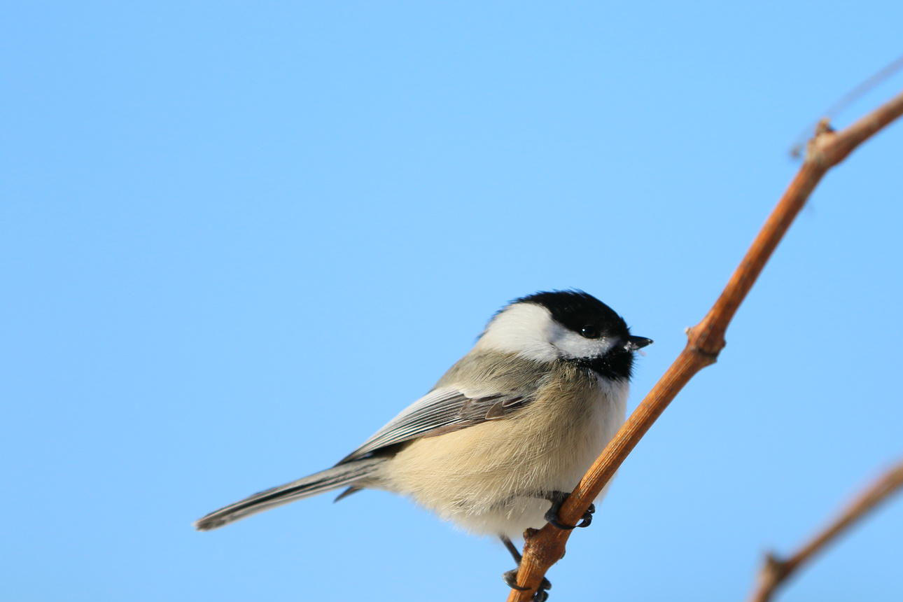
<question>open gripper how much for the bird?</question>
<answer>Somewhere near 65 millimeters.</answer>
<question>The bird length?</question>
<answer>I make the bird about 125 millimeters.</answer>
